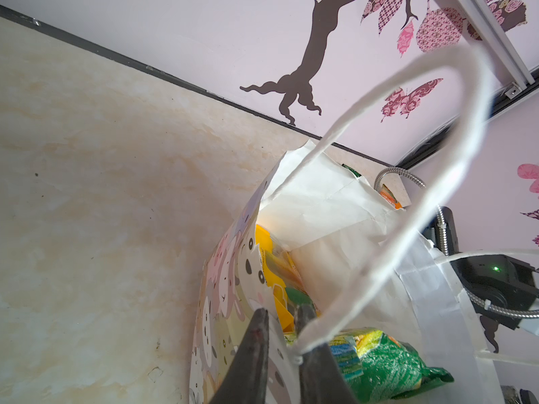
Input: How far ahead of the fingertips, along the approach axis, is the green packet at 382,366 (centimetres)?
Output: 2.9cm.
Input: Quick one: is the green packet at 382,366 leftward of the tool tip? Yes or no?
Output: No.
